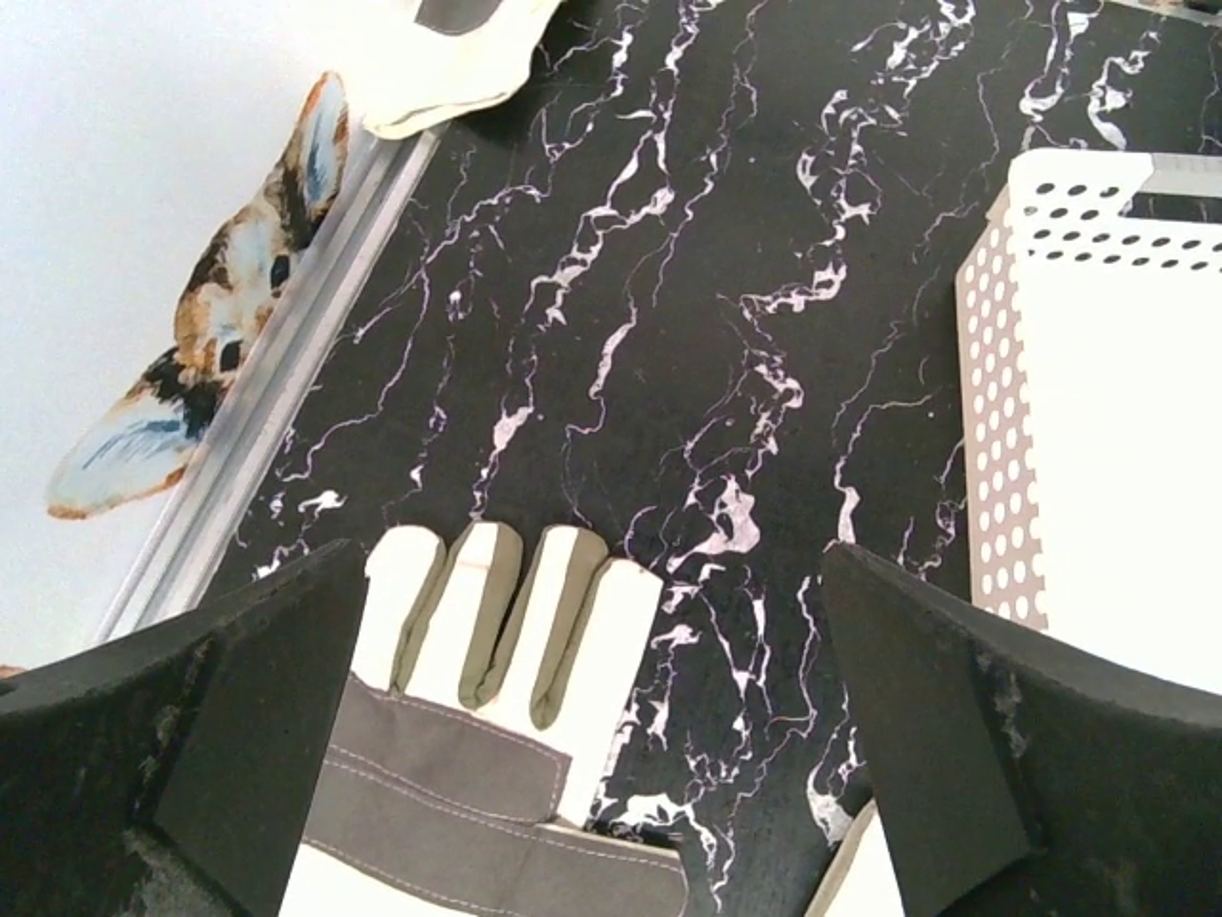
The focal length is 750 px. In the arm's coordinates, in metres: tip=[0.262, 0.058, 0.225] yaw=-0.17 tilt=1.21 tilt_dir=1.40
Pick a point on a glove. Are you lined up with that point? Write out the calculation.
Glove: at (472, 736)
Spot straight below the gripper: (594, 655)
Offset right in the picture ≈ -0.056 m
Offset up in the picture ≈ -0.036 m
Picture right, in the arm's axes = (cos(yaw), sin(yaw)) = (cos(-0.17), sin(-0.17)) = (0.986, -0.169)
Picture up, in the arm's axes = (-sin(yaw), cos(yaw)) = (0.169, 0.986)
Move = offset right · picture right + offset up · picture up = -0.056 · (0.986, -0.169) + (-0.036) · (0.169, 0.986) = (-0.061, -0.026) m
New position = tip + move = (0.262, 0.058) + (-0.061, -0.026) = (0.201, 0.032) m
Distance to move = √((-0.061)² + (-0.026)²) = 0.066 m
Lined up (within 0.02 m)? 0.066 ≥ 0.02, so no
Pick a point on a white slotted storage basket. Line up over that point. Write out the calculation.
White slotted storage basket: at (1089, 304)
Spot straight below the gripper: (594, 655)
Offset right in the picture ≈ 0.267 m
Offset up in the picture ≈ 0.186 m
Picture right, in the arm's axes = (cos(yaw), sin(yaw)) = (cos(-0.17), sin(-0.17)) = (0.986, -0.169)
Picture up, in the arm's axes = (-sin(yaw), cos(yaw)) = (0.169, 0.986)
Move = offset right · picture right + offset up · picture up = 0.267 · (0.986, -0.169) + 0.186 · (0.169, 0.986) = (0.295, 0.138) m
New position = tip + move = (0.262, 0.058) + (0.295, 0.138) = (0.557, 0.196) m
Distance to move = √(0.295² + 0.138²) = 0.326 m
Lined up before moving (within 0.02 m)? 0.326 ≥ 0.02, so no
